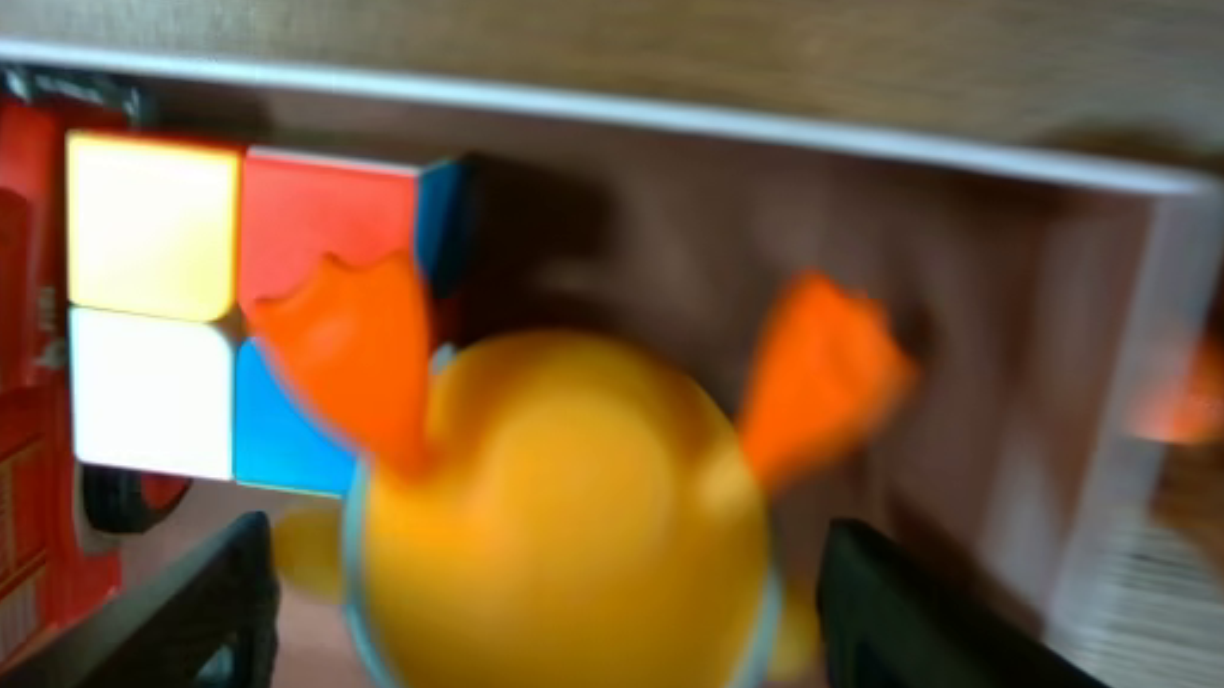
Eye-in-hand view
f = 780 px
The small colour cube at (x=149, y=187) and the yellow toy at (x=543, y=555): distance?
Answer:
I'd say 73 mm.
How wide does the small colour cube at (x=149, y=187) measure?
Answer:
Looks like 24 mm.
How far into the scene is the yellow toy at (x=543, y=555), counting from the camera?
Answer:
Close to 101 mm.
Work out how far the small colour cube at (x=149, y=187) is from the camera's viewpoint.
Answer:
Estimated at 106 mm.
